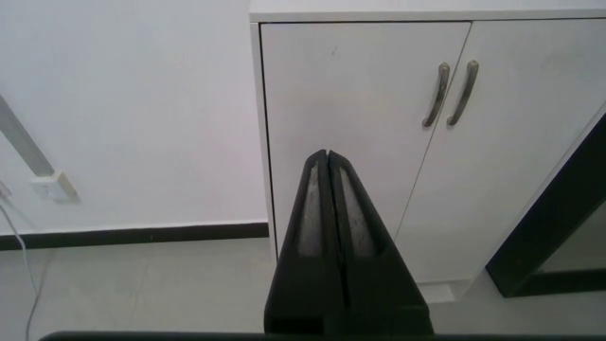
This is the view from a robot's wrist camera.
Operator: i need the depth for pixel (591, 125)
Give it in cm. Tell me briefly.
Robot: It's roughly 42.8 cm from the lens.
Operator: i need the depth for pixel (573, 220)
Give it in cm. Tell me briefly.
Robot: It's roughly 58.8 cm from the lens.
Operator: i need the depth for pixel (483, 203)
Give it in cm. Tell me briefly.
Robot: It's roughly 52.4 cm from the lens.
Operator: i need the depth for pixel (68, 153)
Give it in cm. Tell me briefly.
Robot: It's roughly 68.3 cm from the lens.
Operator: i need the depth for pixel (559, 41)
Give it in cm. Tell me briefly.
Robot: It's roughly 34.3 cm from the lens.
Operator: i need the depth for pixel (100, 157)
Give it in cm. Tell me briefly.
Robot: It's roughly 69.4 cm from the lens.
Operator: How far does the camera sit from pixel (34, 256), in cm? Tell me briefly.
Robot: Estimated at 86.6 cm.
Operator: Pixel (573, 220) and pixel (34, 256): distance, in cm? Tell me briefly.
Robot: Roughly 131.5 cm in a straight line.
